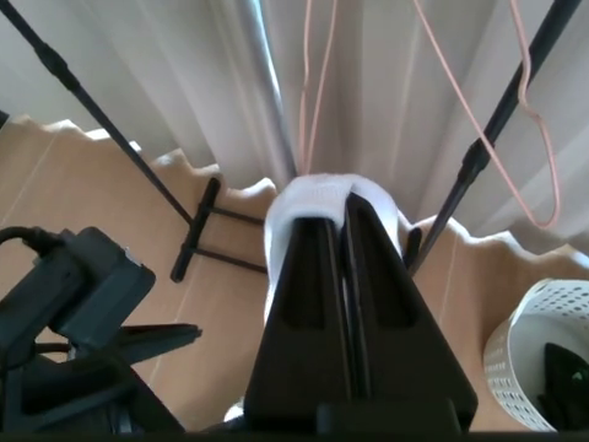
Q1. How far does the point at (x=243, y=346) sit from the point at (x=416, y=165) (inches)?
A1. They're about 30.6 in apart.

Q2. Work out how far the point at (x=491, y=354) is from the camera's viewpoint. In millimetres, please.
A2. That's 1073 mm.

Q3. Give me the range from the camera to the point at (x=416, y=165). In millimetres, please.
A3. Somewhere near 1065 mm.

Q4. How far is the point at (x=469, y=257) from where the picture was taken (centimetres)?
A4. I'd estimate 132.3 cm.

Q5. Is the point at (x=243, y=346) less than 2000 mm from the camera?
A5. Yes.

